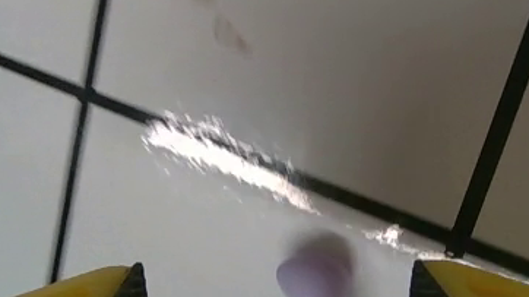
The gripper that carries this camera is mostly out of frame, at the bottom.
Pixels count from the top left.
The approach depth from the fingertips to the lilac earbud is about 2.9 cm.
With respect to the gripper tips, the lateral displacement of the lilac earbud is 0.9 cm right.
